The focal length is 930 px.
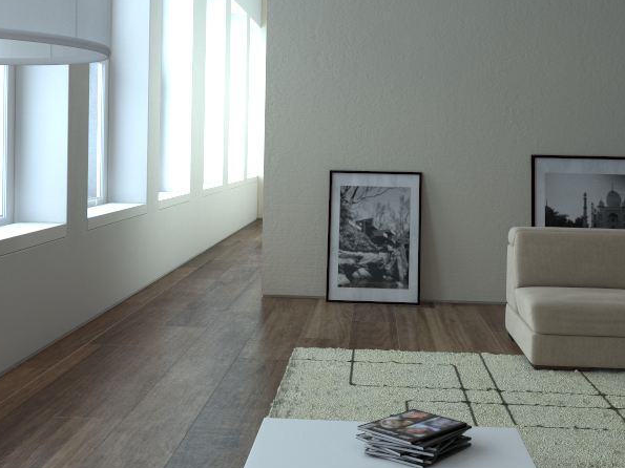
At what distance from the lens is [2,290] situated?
4.63m

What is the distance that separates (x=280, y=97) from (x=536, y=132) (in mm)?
1947

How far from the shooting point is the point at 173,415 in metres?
4.06

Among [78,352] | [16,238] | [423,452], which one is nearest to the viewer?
[423,452]

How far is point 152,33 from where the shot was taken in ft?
24.5

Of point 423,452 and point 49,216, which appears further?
point 49,216

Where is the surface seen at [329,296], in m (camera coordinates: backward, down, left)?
(-7.01, 0.46, -0.13)

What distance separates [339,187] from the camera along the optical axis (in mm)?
7078

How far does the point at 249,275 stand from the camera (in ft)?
27.4

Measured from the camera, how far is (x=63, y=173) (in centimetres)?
553

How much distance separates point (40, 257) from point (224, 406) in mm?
1581

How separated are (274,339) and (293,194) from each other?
176cm

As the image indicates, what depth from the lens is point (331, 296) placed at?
7.01 m

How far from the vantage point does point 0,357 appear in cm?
465

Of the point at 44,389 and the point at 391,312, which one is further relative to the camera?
the point at 391,312

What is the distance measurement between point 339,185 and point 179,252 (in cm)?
235

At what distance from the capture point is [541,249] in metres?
5.46

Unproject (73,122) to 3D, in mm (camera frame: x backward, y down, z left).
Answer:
(-5585, -676, 1447)

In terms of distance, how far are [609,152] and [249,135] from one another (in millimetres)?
8350

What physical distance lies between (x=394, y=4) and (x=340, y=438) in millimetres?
4502

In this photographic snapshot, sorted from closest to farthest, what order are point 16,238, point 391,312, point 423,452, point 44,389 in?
point 423,452, point 44,389, point 16,238, point 391,312

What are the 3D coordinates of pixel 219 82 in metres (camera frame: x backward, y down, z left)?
(-11.15, -1.83, 1.13)
